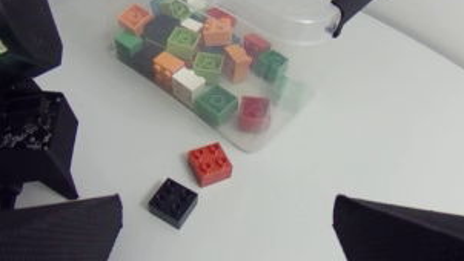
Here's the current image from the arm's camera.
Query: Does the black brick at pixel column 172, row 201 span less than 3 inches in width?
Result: yes
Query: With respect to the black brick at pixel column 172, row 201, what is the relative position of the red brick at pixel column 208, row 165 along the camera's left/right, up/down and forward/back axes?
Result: 1.1 inches right; 1.1 inches up; 1.0 inches forward
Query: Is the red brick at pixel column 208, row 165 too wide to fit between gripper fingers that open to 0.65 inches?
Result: yes
